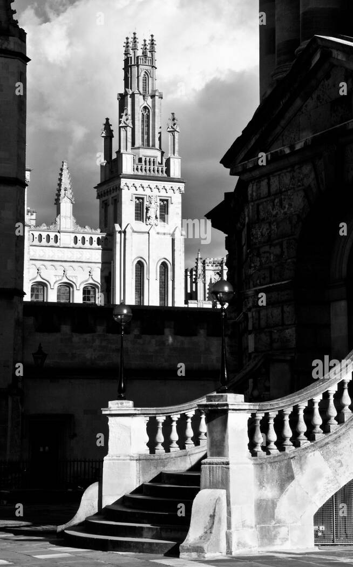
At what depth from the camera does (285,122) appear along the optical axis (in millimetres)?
20341

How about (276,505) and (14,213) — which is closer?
(276,505)

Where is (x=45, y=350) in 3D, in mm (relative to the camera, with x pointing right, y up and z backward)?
(-4411, -2236, -36937)

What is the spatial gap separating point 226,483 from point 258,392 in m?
5.36

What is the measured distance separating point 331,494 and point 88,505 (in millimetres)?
4721

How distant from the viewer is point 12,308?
3609 centimetres

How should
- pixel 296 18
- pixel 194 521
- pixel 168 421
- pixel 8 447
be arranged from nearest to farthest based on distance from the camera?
pixel 194 521 → pixel 168 421 → pixel 296 18 → pixel 8 447

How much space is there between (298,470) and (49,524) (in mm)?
7607

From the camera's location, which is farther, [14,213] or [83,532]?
[14,213]

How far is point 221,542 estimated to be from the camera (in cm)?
1501

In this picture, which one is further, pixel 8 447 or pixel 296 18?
pixel 8 447

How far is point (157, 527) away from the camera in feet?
52.5

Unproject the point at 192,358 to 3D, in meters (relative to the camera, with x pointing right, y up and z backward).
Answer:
(0.57, -2.60, -38.33)

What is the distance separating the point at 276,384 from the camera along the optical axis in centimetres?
1998

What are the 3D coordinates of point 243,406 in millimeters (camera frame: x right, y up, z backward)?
(960, -1761, -15726)

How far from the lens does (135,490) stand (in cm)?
1849

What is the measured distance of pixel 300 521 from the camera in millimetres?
15804

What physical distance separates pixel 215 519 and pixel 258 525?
0.80 m

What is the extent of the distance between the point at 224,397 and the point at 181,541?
2.11 m

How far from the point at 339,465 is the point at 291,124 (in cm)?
697

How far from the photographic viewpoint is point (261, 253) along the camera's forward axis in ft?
68.2

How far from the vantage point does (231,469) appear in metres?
15.4

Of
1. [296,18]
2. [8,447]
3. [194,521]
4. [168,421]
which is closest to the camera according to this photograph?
[194,521]
